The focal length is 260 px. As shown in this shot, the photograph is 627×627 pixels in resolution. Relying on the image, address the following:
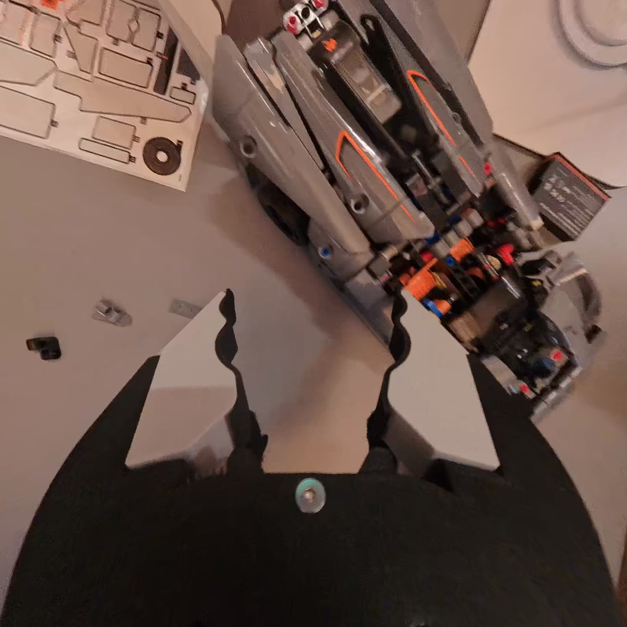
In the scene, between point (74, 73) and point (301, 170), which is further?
point (74, 73)

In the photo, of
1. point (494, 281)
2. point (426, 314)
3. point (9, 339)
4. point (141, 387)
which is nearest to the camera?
point (141, 387)

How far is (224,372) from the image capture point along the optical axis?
0.080 meters

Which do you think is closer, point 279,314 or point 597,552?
point 597,552

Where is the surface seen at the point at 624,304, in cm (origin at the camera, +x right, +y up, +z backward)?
(26.0, 0.8, -22.0)

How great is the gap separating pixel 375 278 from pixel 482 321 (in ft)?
0.225

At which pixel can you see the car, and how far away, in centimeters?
[383, 163], 12.4 centimeters

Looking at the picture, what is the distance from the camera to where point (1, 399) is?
18.2 cm

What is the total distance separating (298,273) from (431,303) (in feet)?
0.308

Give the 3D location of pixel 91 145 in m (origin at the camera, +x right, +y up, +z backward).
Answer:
(-0.146, 0.111, -0.174)

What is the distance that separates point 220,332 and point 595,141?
30.7 cm

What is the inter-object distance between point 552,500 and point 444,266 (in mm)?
122

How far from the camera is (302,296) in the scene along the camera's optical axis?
7.74 inches

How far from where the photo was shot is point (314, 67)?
11.5cm

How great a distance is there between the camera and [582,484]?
230 mm

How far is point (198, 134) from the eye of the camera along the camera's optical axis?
0.180 m

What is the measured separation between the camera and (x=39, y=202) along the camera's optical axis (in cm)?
17.4

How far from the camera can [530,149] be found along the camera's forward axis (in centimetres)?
19.9
